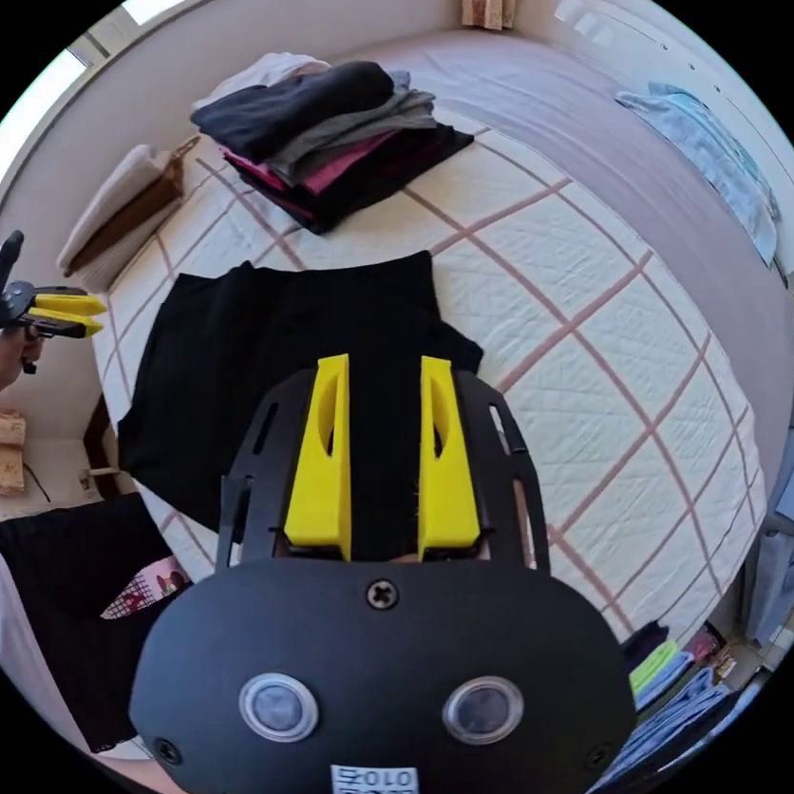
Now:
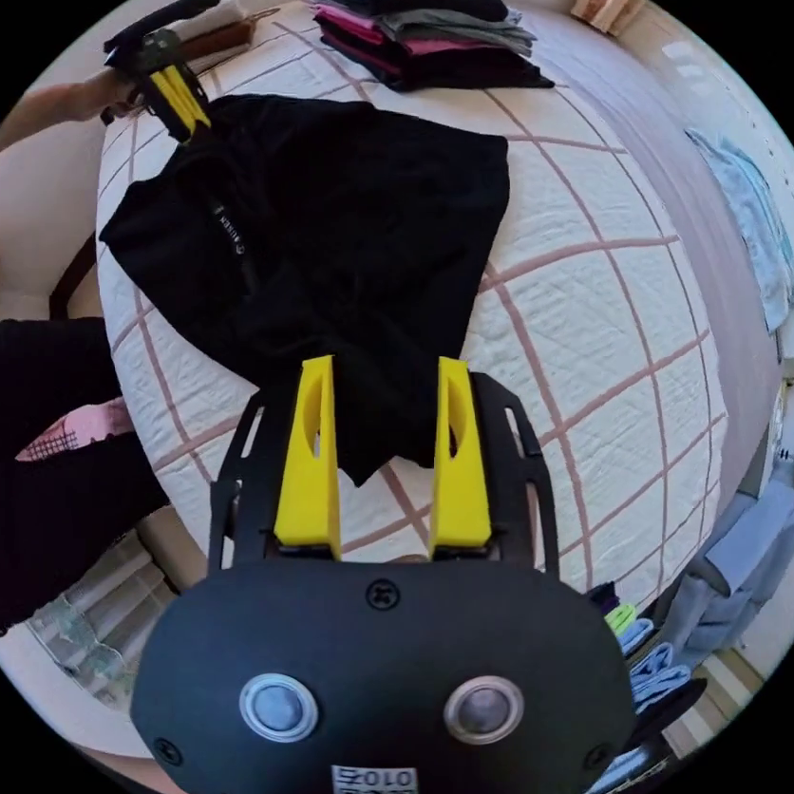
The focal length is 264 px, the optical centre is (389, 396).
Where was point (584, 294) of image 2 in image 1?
[556, 400]
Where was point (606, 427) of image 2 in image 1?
[608, 512]
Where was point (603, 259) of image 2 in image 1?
[572, 345]
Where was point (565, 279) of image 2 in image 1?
[532, 395]
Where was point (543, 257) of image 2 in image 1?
[504, 384]
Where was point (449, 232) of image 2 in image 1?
[403, 407]
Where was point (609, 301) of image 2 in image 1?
[586, 390]
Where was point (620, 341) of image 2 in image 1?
[607, 424]
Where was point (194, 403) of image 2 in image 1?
hidden
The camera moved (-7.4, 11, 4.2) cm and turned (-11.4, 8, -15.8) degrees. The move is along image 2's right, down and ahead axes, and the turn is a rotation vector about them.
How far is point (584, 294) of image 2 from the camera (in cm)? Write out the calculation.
Same point in image 1: (556, 400)
Lens distortion: too large to triangulate
Depth by eye ≈ 23.6 cm
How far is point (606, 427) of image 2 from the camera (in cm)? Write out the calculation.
Same point in image 1: (608, 512)
Lens distortion: too large to triangulate
Depth by eye ≈ 25.2 cm
